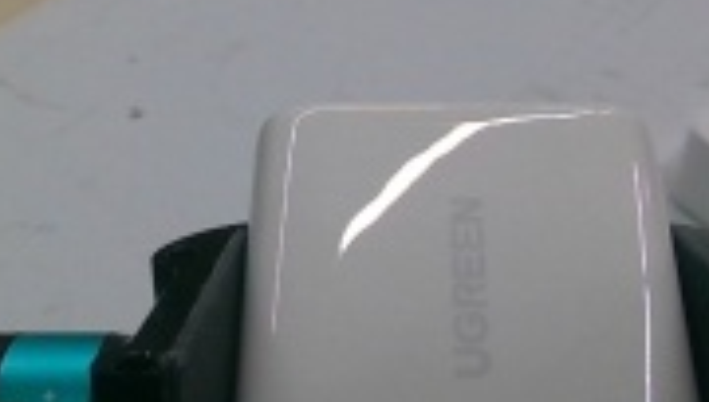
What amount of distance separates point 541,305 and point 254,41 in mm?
282

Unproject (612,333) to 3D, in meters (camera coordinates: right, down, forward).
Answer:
(0.024, 0.012, 0.078)

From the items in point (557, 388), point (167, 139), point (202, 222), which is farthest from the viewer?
point (167, 139)

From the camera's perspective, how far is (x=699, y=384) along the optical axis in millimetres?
79

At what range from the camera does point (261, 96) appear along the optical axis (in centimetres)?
32.2

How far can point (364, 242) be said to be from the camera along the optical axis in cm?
8.5

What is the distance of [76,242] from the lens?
0.924 ft

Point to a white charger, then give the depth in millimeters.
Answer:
[451, 340], 78 millimeters

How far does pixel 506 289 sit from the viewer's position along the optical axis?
0.266ft

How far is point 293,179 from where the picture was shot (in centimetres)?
9.2

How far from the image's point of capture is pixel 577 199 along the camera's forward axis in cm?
8.6

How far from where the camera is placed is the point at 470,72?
0.320m

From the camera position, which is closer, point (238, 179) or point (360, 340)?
point (360, 340)

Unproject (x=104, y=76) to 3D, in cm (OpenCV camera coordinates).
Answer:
(-9.7, -4.7, 34.0)

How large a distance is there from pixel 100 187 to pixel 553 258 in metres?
0.240

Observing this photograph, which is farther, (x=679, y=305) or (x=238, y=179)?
(x=238, y=179)

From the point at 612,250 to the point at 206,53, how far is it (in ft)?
0.921

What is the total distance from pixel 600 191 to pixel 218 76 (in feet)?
0.858
